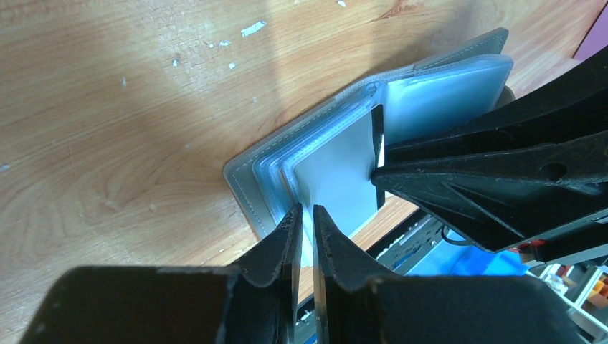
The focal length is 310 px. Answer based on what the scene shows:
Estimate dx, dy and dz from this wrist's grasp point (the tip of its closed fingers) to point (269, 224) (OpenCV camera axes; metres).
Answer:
(-0.018, 0.007, 0.001)

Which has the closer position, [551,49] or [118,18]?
[118,18]

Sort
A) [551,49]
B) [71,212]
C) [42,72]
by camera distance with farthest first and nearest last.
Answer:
[551,49] → [71,212] → [42,72]

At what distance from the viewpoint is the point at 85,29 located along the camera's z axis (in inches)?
2.84

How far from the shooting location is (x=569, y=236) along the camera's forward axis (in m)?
0.154

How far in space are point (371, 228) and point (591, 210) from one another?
0.489 feet

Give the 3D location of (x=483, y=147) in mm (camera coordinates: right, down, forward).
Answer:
(91, -14, 162)

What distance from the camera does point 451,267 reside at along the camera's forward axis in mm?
697

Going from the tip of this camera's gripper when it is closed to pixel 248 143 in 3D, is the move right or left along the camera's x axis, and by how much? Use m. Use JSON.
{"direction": "left", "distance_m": 0.023}

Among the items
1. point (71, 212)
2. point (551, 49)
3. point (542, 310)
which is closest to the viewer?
point (542, 310)

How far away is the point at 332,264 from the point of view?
0.080m

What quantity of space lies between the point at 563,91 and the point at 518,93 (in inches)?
8.27

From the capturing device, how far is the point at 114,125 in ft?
0.287

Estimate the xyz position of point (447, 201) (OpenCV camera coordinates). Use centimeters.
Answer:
(7.3, 1.4, 16.4)

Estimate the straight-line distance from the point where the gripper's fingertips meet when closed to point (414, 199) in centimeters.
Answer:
6.3

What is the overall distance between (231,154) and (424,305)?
101 millimetres

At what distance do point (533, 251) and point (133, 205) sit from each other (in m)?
0.191

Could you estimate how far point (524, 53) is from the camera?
0.866 feet

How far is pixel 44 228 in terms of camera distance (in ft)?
0.297

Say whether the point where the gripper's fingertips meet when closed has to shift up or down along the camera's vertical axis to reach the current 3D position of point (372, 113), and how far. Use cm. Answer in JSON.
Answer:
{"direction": "up", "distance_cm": 4.6}

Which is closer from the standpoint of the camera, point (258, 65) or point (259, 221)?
point (258, 65)

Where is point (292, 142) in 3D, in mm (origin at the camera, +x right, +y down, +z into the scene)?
(-7, -13, 129)

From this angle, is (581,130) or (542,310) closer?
(542,310)

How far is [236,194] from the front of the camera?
12.9 centimetres

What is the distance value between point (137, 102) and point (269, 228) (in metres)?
0.084

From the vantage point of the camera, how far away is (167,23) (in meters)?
0.082

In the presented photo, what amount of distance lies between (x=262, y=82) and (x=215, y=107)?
0.77 inches
